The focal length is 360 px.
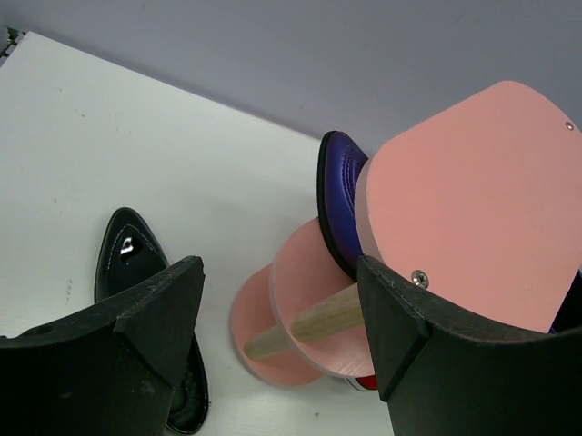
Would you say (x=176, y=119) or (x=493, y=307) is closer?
(x=493, y=307)

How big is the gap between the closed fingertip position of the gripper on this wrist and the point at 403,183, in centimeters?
14.2

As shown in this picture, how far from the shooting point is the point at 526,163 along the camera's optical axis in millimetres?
339

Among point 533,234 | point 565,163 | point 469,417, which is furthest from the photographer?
point 565,163

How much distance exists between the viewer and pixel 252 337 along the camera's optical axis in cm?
47.2

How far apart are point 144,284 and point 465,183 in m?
0.259

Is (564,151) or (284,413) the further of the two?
(284,413)

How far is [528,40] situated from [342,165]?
0.401m

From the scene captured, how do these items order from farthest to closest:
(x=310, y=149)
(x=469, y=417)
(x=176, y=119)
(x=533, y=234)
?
(x=310, y=149) → (x=176, y=119) → (x=533, y=234) → (x=469, y=417)

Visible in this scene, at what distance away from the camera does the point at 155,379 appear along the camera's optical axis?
0.099m

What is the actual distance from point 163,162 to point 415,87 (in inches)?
17.88

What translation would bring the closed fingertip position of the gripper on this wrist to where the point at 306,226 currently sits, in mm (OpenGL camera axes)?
(20, 12, -253)

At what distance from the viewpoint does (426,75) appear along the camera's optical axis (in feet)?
1.987

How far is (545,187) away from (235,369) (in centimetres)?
42.7

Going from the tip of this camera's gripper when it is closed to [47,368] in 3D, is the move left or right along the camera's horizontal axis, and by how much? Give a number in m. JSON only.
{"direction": "left", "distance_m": 0.034}

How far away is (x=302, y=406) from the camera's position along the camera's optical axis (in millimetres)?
507

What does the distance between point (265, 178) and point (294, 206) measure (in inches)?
2.86

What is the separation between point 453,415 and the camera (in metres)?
0.068

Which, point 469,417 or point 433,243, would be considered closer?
point 469,417

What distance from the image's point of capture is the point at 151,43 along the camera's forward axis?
0.581 metres

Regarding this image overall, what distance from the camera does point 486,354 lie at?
0.052 meters

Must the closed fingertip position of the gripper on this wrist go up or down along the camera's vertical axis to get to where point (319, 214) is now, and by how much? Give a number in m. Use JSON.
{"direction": "up", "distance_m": 0.026}

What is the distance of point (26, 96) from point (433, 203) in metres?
0.595

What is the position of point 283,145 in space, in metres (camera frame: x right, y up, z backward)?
(-0.020, 0.152, -0.700)

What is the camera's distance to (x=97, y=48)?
595 millimetres

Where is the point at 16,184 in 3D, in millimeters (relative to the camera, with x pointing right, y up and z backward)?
(-371, 51, -471)

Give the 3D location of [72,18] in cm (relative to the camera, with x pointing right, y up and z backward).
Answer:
(-34.6, 32.0, -55.0)
